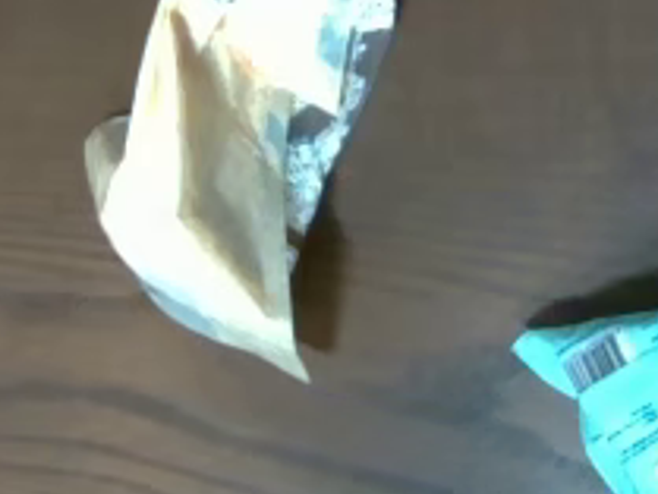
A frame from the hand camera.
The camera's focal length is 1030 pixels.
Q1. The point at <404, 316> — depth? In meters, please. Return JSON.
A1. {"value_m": 0.404}

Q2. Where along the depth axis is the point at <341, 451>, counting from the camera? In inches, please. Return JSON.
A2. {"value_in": 16.5}

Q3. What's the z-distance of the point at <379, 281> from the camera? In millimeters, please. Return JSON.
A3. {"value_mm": 408}

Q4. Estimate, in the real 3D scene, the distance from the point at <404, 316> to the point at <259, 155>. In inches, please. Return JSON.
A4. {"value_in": 3.3}

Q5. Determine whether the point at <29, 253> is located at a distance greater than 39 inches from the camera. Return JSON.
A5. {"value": false}

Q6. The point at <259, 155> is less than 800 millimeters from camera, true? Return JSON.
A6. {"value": true}

